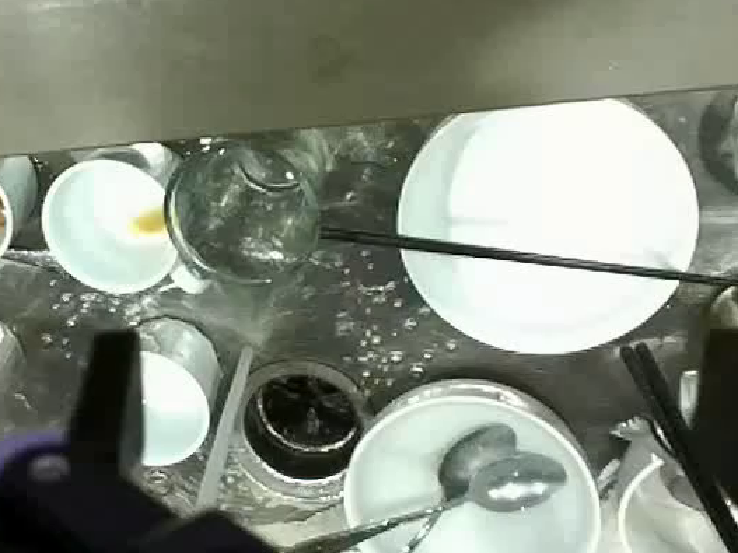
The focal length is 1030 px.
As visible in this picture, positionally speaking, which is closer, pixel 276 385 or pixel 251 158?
pixel 251 158

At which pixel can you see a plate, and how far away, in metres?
[549,224], 0.606 metres

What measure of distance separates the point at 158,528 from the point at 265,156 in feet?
1.72

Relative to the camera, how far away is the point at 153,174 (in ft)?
2.04

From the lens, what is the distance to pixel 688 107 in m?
0.61

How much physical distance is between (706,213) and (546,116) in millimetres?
116

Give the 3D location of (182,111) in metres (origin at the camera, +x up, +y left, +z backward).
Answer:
(0.077, 0.087, -0.470)

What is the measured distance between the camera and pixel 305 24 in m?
0.45

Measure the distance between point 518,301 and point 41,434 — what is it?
14.78 inches

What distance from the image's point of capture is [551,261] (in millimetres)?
603

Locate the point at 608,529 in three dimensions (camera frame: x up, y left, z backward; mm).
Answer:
(-168, -156, -709)

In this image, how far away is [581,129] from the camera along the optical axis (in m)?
0.59

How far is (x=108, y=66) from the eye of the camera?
46.5cm

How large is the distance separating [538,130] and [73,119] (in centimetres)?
26.1

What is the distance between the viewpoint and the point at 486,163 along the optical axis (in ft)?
1.97

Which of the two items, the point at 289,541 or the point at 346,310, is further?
the point at 289,541

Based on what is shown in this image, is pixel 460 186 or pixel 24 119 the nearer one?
pixel 24 119

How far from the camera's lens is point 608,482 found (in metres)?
0.69
